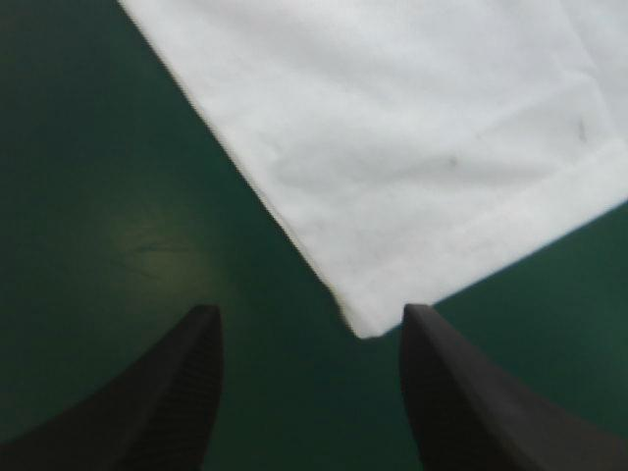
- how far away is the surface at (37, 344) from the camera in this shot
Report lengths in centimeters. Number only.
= 21.1
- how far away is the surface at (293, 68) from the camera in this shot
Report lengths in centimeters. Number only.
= 18.2
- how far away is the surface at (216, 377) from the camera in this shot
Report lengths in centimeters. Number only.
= 11.2
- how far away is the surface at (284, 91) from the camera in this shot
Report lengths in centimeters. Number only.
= 18.4
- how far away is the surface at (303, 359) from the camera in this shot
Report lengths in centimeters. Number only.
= 21.5
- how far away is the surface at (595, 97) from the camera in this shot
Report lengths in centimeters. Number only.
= 18.7
